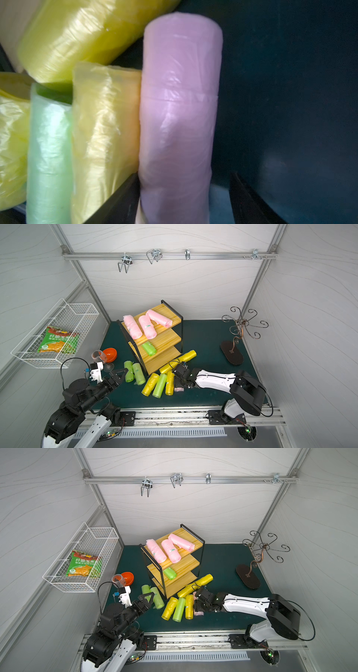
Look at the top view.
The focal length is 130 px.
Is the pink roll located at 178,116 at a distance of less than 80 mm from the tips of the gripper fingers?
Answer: Yes.
